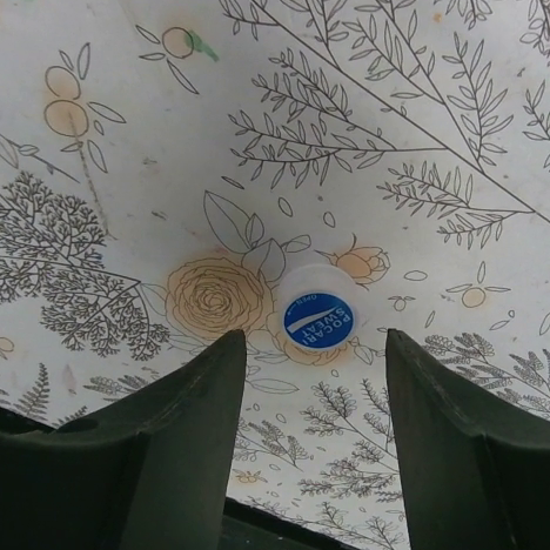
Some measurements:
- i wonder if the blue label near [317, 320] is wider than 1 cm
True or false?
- True
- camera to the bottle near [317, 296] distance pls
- About 15.4 cm.
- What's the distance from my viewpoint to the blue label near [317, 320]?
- Depth: 15.7 cm.
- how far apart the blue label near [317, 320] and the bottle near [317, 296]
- The distance is about 0.9 cm.
